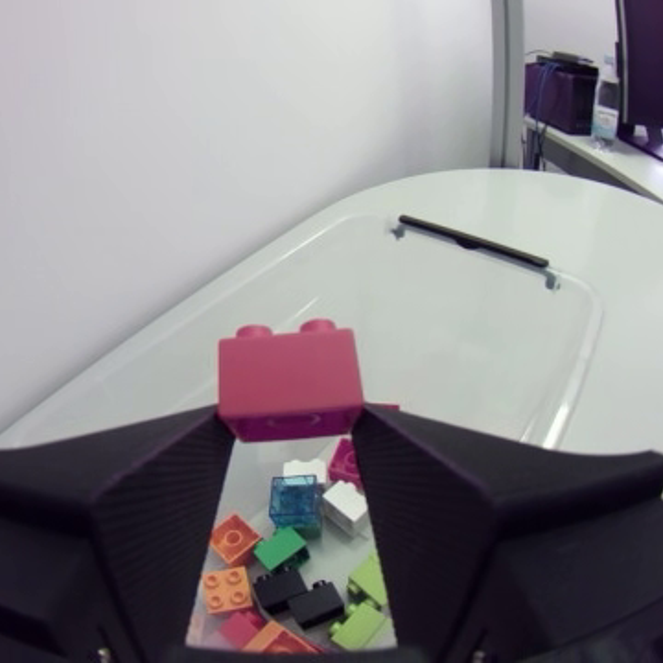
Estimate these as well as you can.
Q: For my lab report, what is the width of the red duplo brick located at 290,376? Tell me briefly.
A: Maybe 34 mm.
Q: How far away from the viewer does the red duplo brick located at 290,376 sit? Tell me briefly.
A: Depth: 97 mm.
